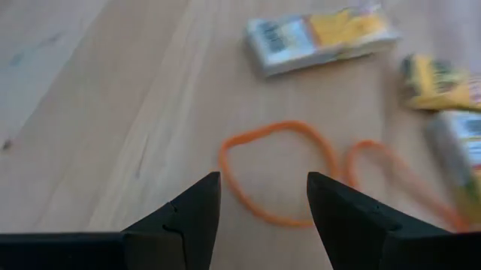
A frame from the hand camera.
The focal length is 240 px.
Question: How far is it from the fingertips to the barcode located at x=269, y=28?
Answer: 0.092 metres

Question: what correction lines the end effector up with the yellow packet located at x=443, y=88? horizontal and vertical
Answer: 0.113 metres right and 0.033 metres up

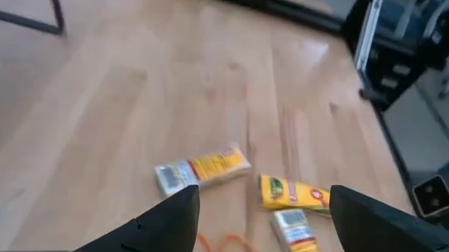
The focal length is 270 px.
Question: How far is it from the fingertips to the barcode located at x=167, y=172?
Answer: 0.167 metres

